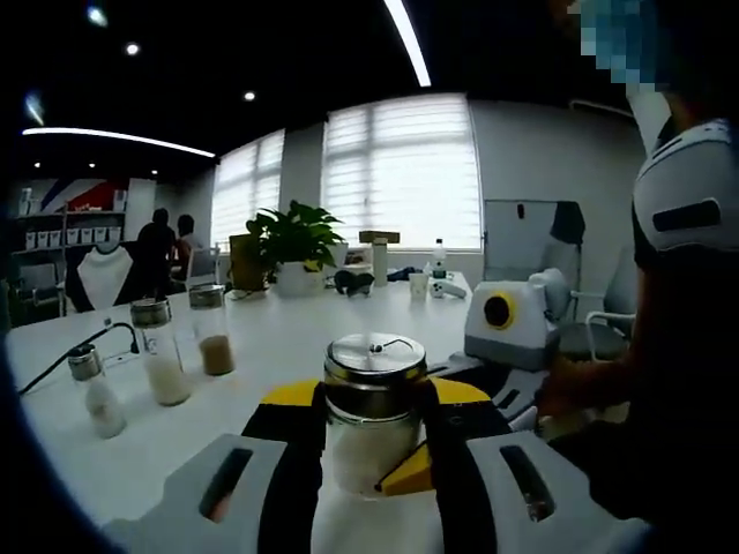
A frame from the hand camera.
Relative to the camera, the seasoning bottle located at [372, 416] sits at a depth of 8.3 cm.
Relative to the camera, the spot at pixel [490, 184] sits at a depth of 193.7 cm.
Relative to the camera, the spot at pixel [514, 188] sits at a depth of 184.9 cm.
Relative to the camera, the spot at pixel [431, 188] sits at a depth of 223.0 cm.
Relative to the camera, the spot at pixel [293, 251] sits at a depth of 86.6 cm.
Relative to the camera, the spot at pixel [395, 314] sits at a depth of 64.2 cm.
